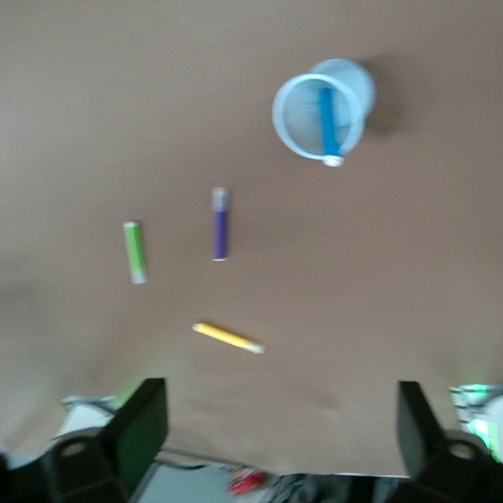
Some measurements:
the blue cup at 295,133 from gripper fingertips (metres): 0.361
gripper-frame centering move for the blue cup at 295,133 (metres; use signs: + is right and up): (-0.008, 0.135)
